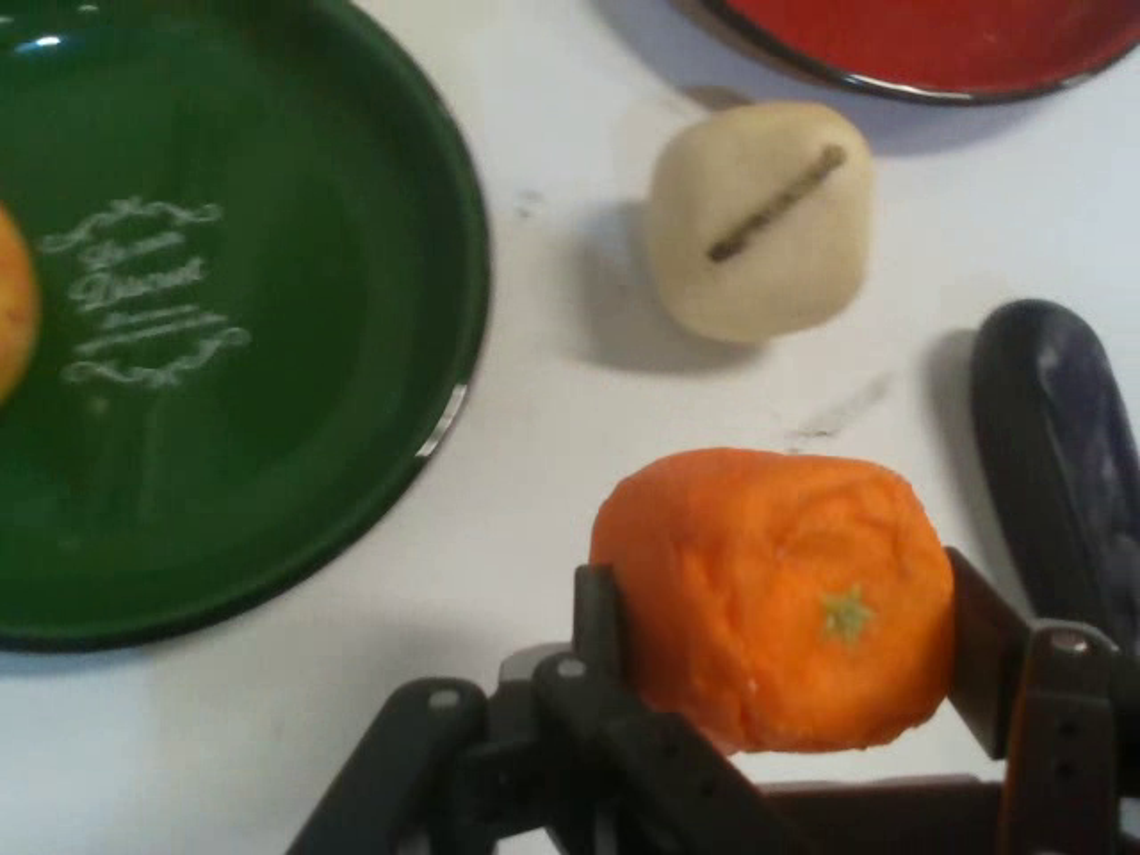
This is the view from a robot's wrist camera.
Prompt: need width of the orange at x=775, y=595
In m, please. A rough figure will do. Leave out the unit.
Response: 0.05

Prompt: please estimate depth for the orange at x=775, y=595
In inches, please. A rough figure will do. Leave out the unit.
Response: 6

